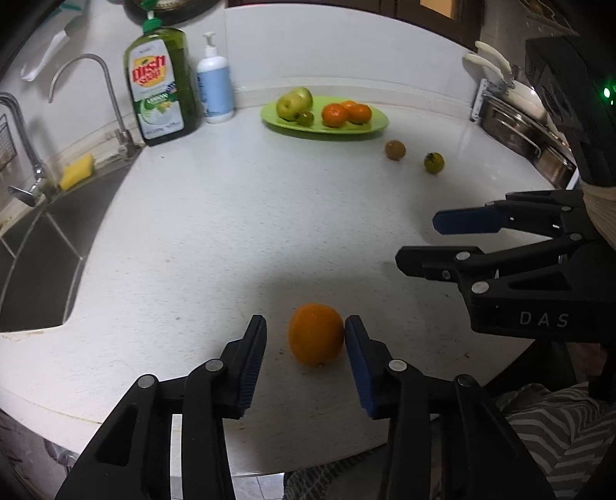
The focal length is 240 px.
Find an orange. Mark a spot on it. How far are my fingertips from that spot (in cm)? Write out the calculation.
Where the fingertips would meet: pixel (304, 322), depth: about 13.1 cm
Orange: pixel (315, 327), depth: about 11.2 cm
Forward = object depth - fingertip depth = 11.2 - 13.1 = -1.9 cm
Right of the fingertips: about 0.5 cm
Down from the fingertips: about -0.3 cm
Distance = sqrt(forward^2 + right^2 + down^2) = sqrt((-1.9)^2 + 0.5^2 + (-0.3)^2) = 2.0 cm
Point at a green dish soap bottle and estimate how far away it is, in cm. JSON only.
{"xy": [157, 84], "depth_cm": 24.1}
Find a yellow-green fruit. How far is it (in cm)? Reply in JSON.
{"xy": [433, 162], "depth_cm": 25.3}
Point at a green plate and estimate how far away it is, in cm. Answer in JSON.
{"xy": [379, 120], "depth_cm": 33.9}
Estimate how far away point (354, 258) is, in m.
0.18
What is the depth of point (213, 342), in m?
0.14
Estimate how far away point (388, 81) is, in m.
0.44
